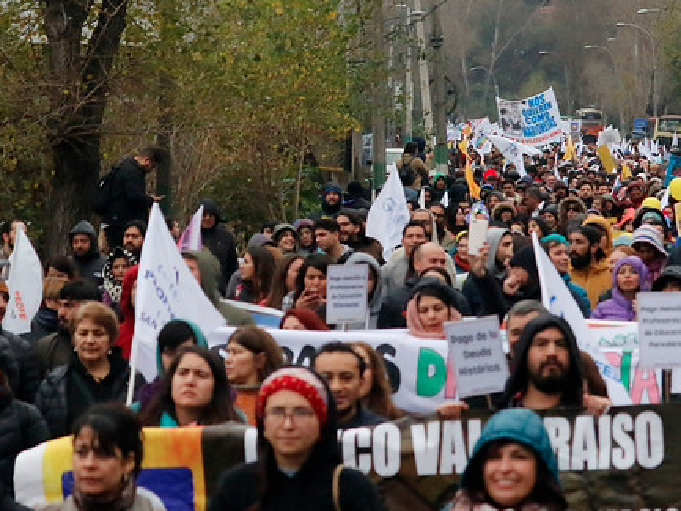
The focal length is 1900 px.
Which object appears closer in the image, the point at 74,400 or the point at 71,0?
the point at 74,400

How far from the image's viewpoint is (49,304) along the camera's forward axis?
11.0m

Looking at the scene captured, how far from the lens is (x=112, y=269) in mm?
13465

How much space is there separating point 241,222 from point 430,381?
69.3 feet

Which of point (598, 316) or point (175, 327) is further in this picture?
point (598, 316)

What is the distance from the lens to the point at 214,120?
2153cm

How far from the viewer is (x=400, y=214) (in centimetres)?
1784

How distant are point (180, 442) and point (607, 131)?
191ft

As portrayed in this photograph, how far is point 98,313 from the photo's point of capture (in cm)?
820

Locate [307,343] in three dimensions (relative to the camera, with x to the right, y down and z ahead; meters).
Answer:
(-0.16, 0.42, 9.09)

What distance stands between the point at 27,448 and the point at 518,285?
5.08 metres

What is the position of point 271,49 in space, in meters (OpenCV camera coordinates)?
(-0.96, -2.87, 26.54)

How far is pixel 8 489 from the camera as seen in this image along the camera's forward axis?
7.19m

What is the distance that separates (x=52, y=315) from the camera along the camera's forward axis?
11145 millimetres

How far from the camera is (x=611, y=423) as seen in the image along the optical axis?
6716 mm

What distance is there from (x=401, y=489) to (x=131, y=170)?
11462 millimetres

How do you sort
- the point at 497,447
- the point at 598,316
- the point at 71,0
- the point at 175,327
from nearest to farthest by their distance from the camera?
the point at 497,447 → the point at 175,327 → the point at 598,316 → the point at 71,0

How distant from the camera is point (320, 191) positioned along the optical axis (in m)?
32.4

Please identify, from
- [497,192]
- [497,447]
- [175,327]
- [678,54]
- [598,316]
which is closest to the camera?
[497,447]

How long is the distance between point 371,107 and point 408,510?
30282 millimetres

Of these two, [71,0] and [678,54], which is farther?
[678,54]

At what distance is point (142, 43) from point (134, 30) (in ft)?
0.50

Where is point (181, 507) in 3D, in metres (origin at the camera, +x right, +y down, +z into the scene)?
(-0.57, 0.90, 6.80)
